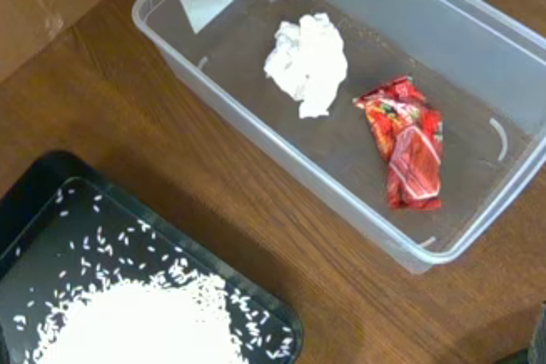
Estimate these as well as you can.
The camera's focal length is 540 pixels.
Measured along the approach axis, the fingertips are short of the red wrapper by 33.4 centimetres.
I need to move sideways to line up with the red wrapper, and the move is 10.4 centimetres right.
